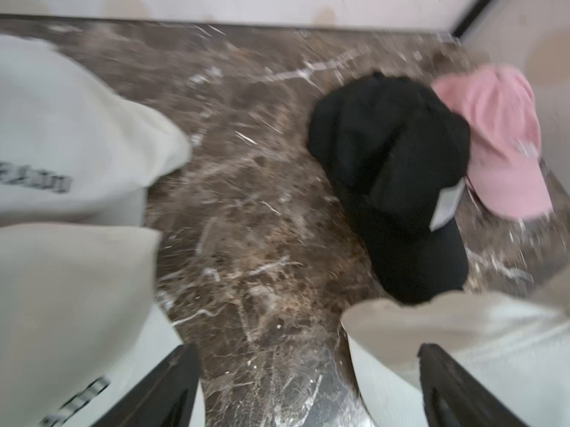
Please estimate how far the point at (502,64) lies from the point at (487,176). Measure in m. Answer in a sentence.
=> A string stretched from the point at (502,64) to the point at (487,176) would measure 0.423 meters.
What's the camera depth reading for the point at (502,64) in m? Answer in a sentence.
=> The camera is separated from the point at (502,64) by 0.586 meters.
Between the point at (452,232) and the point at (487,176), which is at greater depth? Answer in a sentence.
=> Between the point at (452,232) and the point at (487,176), the object deeper in the scene is the point at (487,176).
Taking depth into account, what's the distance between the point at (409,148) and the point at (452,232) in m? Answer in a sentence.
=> The vector from the point at (409,148) to the point at (452,232) has a length of 0.156 meters.
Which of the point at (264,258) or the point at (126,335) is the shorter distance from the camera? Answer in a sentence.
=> Of the point at (264,258) and the point at (126,335), the one in front from the camera's view is the point at (126,335).
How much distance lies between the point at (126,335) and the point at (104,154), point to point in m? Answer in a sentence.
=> The distance of the point at (126,335) from the point at (104,154) is about 0.146 meters.
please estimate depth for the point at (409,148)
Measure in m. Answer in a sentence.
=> Along the camera's viewing axis, the point at (409,148) is 0.248 meters out.
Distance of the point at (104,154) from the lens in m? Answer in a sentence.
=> The point at (104,154) lies at roughly 0.235 meters from the camera.
